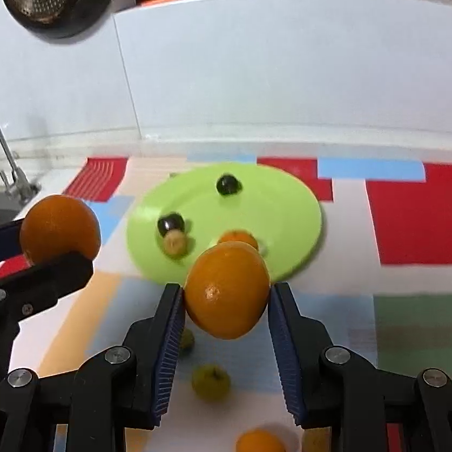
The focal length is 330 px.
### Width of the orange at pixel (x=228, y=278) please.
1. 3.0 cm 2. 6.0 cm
1.

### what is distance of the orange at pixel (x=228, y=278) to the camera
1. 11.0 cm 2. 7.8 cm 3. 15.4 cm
1.

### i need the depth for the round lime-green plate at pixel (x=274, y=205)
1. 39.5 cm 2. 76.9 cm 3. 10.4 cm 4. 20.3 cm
1.

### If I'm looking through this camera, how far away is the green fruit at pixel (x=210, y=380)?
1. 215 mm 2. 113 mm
1.

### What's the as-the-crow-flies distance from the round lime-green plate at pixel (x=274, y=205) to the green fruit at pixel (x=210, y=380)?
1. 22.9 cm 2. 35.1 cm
1.

